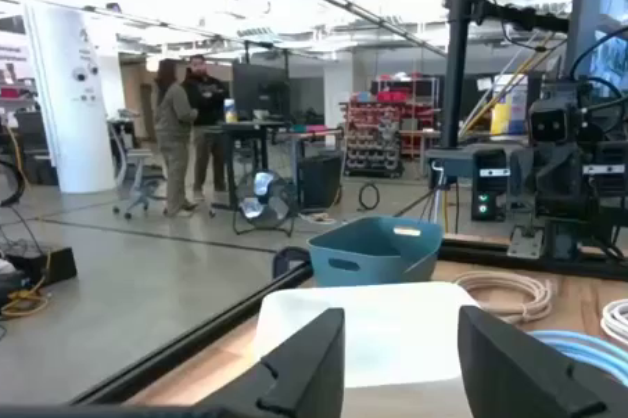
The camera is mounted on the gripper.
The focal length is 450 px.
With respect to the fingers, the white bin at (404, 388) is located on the right.
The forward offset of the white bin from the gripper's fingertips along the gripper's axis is 182 mm.
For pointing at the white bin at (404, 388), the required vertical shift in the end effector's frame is down.
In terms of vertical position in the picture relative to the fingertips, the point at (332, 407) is further down.
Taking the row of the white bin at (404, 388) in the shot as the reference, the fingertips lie above it.
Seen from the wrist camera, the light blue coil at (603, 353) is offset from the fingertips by 223 mm to the right.
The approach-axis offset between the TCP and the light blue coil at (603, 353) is 273 mm.
